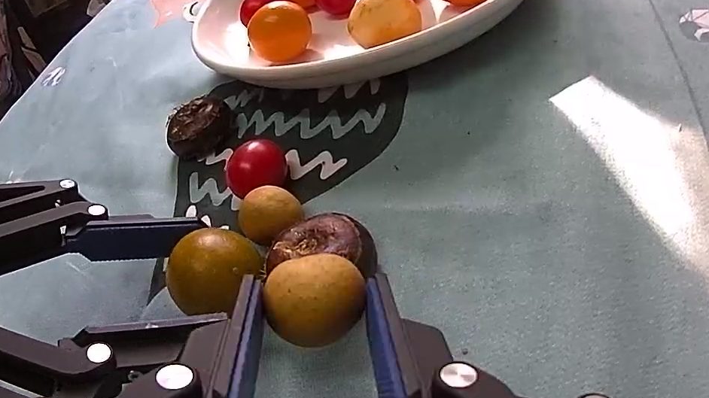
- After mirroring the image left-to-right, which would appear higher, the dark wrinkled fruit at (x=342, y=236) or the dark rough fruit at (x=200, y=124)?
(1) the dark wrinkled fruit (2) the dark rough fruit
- 2
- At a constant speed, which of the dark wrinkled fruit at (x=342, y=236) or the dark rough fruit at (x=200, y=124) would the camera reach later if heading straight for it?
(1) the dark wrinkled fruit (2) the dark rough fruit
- 2
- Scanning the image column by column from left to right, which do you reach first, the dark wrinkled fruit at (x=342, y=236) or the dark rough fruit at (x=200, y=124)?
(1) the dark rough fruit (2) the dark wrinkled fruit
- 1
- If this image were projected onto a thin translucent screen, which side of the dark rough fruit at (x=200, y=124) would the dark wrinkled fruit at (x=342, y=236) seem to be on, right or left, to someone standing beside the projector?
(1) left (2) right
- 2
